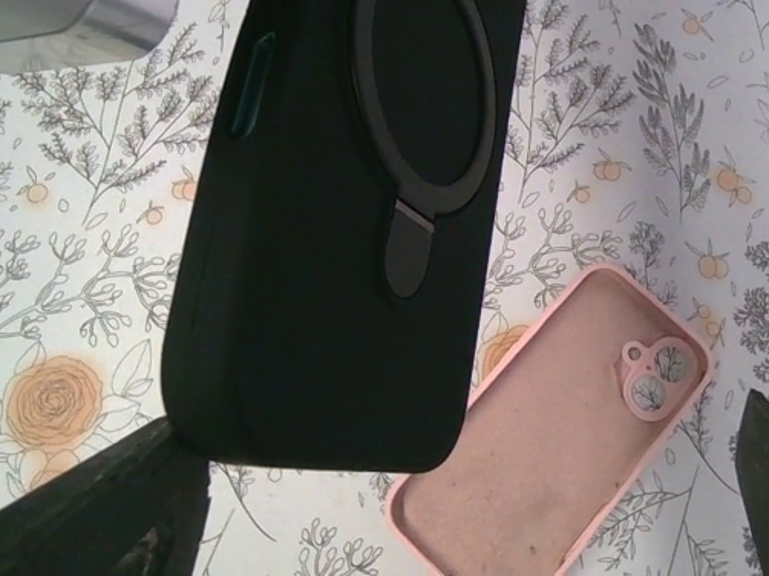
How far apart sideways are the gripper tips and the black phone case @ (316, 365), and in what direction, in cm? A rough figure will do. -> Looks like 3 centimetres to the left.
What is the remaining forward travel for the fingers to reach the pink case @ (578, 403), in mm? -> Around 160 millimetres forward.
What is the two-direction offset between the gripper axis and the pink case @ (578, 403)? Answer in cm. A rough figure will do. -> It's 4 centimetres to the right and 13 centimetres down in the gripper's frame.
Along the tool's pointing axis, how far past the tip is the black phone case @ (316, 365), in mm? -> Approximately 13 millimetres.
